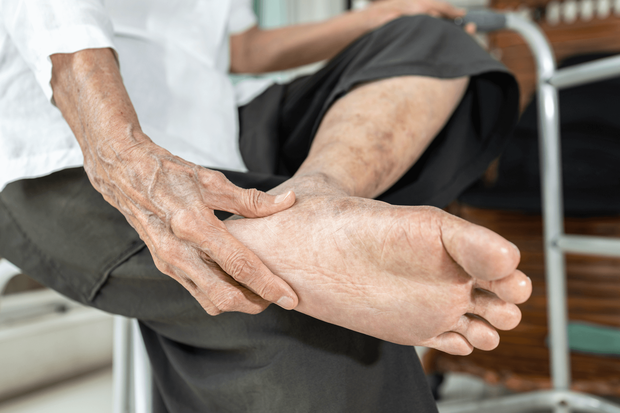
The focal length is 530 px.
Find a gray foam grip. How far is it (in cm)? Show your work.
Pixel: (485, 20)
Edges: (462, 17), (505, 23)
Size in pixels = √((505 - 462)² + (23 - 17)²) = 43 px
Actual size ≈ 5.0 cm
Depth = focal length × actual size / size in pixels = 530 × 5.0 / 43 = 61.6 cm
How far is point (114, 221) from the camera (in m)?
0.364
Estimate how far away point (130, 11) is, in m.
0.489
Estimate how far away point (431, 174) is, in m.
0.450
